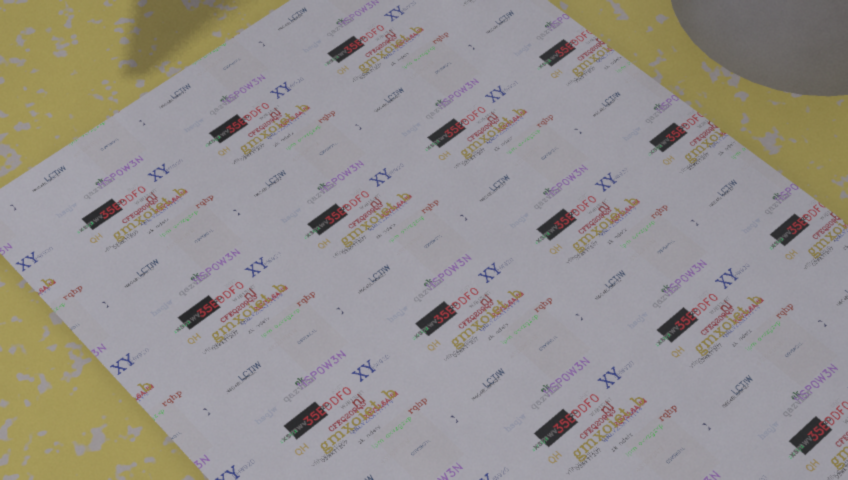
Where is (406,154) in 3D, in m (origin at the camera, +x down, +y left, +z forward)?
(-0.029, 0.006, 0.538)

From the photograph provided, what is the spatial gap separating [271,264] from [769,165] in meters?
0.171

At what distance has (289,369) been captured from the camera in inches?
19.29

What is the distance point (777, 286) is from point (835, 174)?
5.3 centimetres

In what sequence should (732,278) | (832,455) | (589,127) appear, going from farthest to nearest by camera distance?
(589,127)
(732,278)
(832,455)

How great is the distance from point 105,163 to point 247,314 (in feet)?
0.269

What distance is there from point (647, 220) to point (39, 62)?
0.227 meters

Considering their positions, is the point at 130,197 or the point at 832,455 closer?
the point at 832,455

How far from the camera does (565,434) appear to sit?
474 millimetres

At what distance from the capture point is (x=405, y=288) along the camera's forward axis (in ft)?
1.660

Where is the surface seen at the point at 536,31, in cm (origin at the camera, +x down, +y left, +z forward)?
(-7.5, -4.1, 56.9)

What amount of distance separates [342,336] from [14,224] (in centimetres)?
12.0

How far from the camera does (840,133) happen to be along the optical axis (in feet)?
1.773

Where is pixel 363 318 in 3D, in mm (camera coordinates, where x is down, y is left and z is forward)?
(25, 19, 500)

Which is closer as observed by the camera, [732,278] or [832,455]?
[832,455]

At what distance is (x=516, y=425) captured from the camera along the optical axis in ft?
1.561

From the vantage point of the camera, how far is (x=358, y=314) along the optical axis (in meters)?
0.501

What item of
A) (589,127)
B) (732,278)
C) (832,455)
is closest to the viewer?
(832,455)

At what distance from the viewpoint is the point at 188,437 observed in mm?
477

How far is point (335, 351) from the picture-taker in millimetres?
493

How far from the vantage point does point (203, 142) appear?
0.544 meters

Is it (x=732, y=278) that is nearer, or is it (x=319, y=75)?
(x=732, y=278)

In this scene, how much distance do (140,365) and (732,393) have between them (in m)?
0.183
